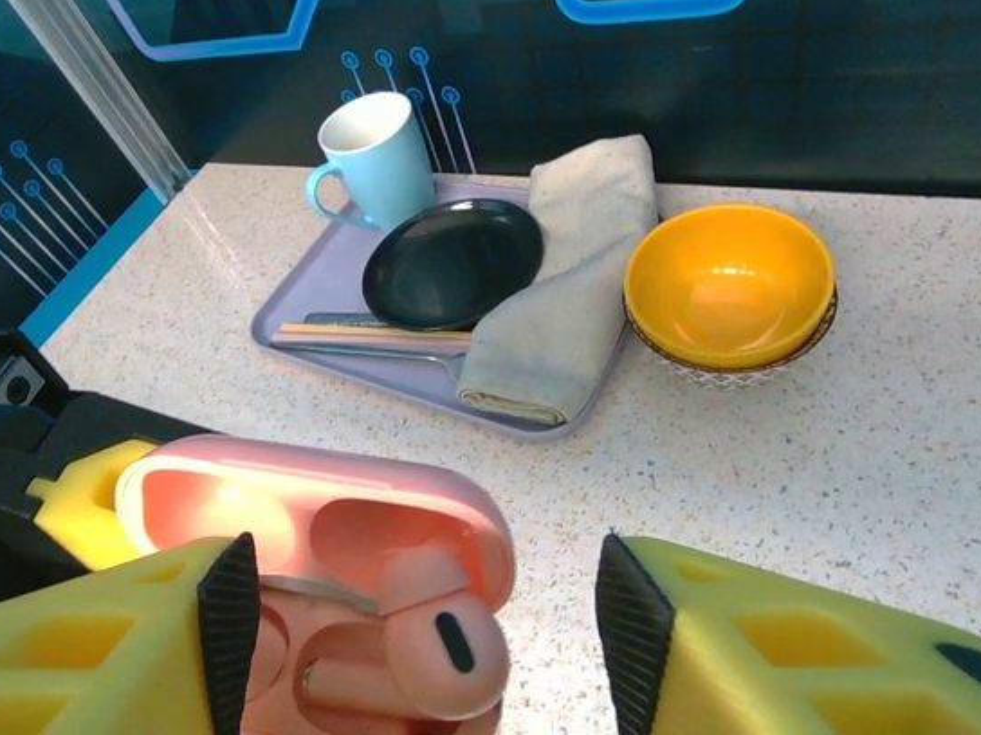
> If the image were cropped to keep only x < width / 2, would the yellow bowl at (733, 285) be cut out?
Yes
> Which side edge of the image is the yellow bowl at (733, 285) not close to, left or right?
Left
